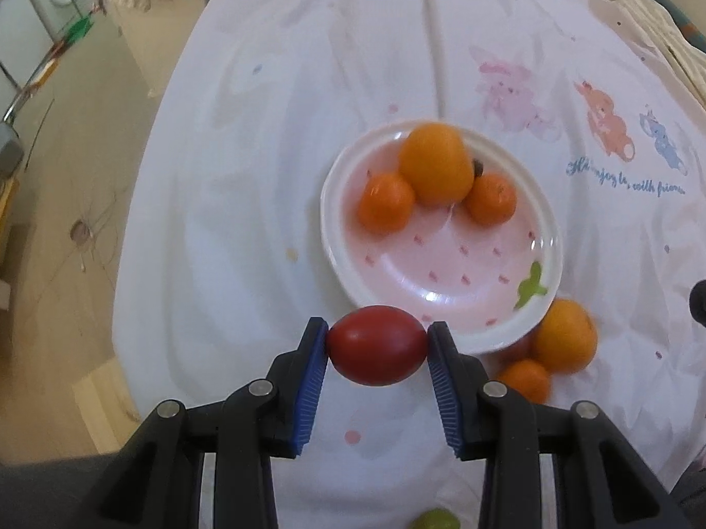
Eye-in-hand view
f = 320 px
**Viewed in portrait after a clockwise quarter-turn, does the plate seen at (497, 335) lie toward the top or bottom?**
bottom

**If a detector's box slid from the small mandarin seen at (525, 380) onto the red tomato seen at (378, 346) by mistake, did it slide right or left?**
left

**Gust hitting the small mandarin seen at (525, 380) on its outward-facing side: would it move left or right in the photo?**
left

